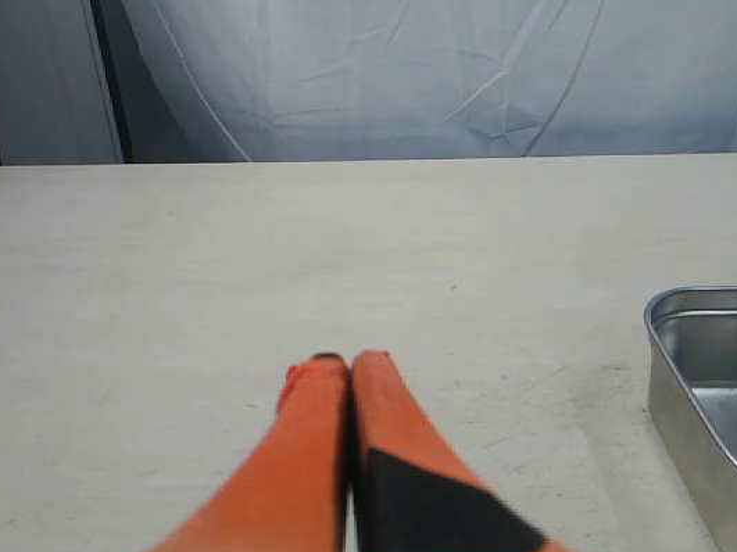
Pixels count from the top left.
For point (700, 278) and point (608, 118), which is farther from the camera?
Point (608, 118)
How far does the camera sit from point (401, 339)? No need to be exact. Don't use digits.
Forty-five centimetres
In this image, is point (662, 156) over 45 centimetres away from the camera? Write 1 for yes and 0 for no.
1
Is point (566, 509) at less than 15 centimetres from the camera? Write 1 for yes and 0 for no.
0
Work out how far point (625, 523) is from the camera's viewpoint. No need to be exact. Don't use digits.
Thirty-four centimetres
